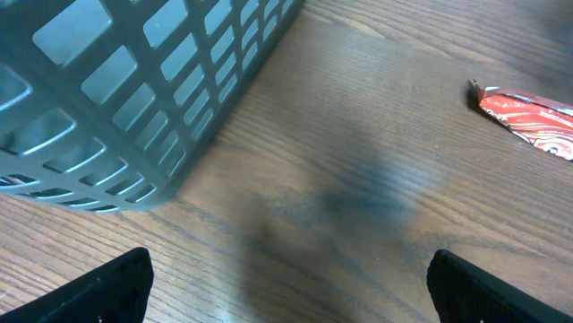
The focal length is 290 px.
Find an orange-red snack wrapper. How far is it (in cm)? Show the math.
Position in the image: (535, 117)
Endpoints: (518, 135), (530, 94)
Apparent span = sqrt((530 - 518)^2 + (135 - 94)^2) = 43 px
Actual span ≈ 3.7 cm
Depth = focal length * actual span / apparent span = 290 * 3.7 / 43 = 25.0 cm
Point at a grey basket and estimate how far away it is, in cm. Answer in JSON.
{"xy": [104, 52], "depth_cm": 10.3}
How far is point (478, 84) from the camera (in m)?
0.287
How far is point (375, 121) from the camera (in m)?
0.266
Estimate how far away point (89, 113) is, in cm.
10.9
